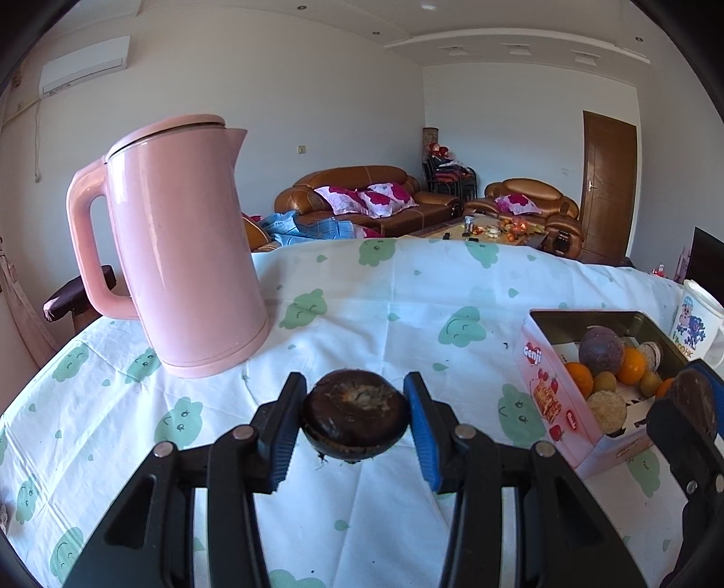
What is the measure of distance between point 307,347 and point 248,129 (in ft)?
8.538

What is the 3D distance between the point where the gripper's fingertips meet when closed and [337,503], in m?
0.080

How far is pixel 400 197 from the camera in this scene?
283.8cm

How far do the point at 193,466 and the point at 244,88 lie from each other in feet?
9.399

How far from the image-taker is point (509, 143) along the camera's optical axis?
121.19 inches

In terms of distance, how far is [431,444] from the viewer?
0.075 m

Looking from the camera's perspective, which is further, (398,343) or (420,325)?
(420,325)

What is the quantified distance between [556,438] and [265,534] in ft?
0.656

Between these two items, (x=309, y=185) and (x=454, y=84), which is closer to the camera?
(x=309, y=185)

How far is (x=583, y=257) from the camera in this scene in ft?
9.164

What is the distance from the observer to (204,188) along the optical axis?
18.5 cm

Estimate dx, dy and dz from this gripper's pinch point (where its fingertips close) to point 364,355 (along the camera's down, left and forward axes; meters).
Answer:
(0.008, -0.010, 0.122)

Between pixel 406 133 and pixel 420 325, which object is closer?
pixel 420 325

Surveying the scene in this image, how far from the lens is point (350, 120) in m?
2.770

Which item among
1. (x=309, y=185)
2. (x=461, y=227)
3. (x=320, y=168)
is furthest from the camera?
(x=320, y=168)

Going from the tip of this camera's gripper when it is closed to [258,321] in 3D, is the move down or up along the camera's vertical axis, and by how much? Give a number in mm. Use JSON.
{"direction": "up", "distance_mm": 23}

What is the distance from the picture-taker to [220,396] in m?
0.210

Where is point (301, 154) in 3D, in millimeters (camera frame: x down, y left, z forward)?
(-1603, 543, 2515)

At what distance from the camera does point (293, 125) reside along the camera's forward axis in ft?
7.591

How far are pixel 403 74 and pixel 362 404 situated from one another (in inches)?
187.17

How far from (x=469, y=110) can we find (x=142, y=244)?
15.548 ft

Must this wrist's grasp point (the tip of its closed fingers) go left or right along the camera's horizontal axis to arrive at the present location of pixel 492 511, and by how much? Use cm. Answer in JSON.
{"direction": "right", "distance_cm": 3.2}

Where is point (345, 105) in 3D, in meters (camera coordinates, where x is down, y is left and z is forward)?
(-2.422, 0.107, 2.637)

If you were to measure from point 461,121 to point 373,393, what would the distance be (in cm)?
476.2

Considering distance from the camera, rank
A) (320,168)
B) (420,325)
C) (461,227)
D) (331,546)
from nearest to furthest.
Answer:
(331,546) < (420,325) < (461,227) < (320,168)

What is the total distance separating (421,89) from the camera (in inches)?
134.70

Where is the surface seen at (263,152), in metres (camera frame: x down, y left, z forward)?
(-1.486, 0.858, 2.210)
